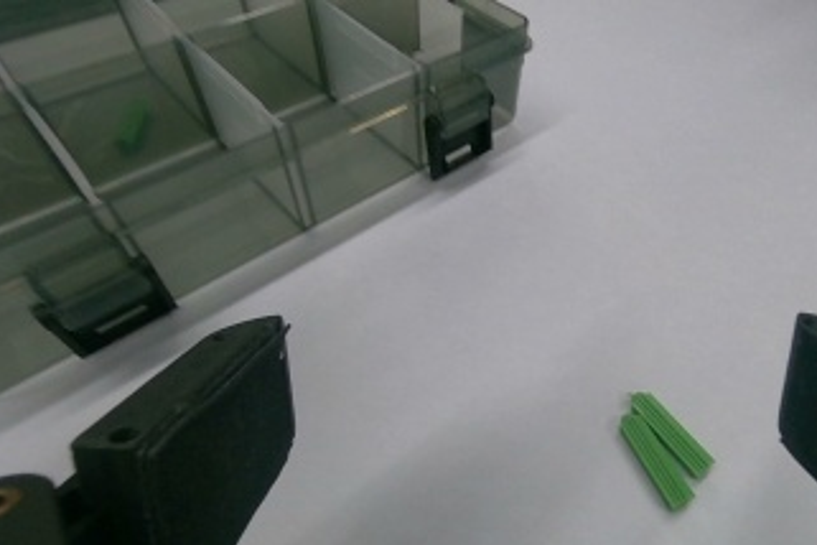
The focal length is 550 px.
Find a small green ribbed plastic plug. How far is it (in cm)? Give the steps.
Pixel: (660, 464)
Edges: (629, 416), (684, 505)
Span in pixels = sqrt((684 - 629)**2 + (505 - 416)**2) = 105 px
Actual span ~ 2.5 cm
Distance from the camera = focal length * actual span / span in pixels = 550 * 2.5 / 105 = 13.1 cm
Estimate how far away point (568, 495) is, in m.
0.136
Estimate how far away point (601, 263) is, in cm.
18.2
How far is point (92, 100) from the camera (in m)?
0.169
